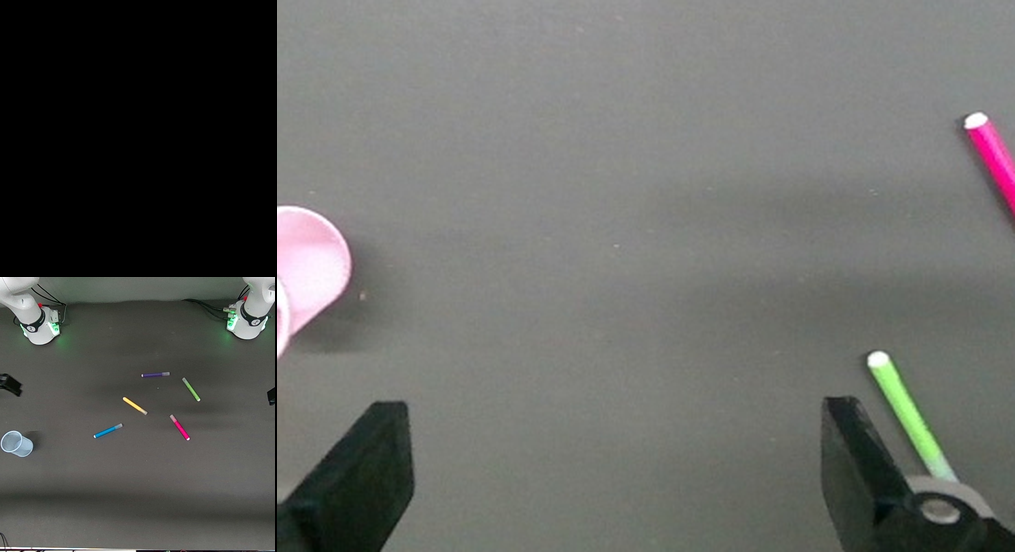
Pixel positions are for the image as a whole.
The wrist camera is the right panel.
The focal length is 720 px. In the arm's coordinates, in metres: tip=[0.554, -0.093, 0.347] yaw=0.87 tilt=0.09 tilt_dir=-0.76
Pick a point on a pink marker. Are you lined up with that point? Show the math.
Pink marker: at (1014, 192)
Where the gripper would land: (651, 176)
Gap right in the picture ≈ 0.256 m
Gap up in the picture ≈ -0.014 m
Picture right, in the arm's axes = (cos(yaw), sin(yaw)) = (cos(0.87), sin(0.87)) = (0.645, 0.764)
Picture up, in the arm's axes = (-sin(yaw), cos(yaw)) = (-0.764, 0.645)
Move = gap right × picture right + gap up × picture up = 0.256 × (0.645, 0.764) + (-0.014) × (-0.764, 0.645) = (0.176, 0.187) m
Target = tip + move = (0.554, -0.093) + (0.176, 0.187) = (0.730, 0.094) m
Length of the move = √(0.176² + 0.187²) = 0.257 m
Lined up (within 0.02 m)? 0.257 ≥ 0.02, so no
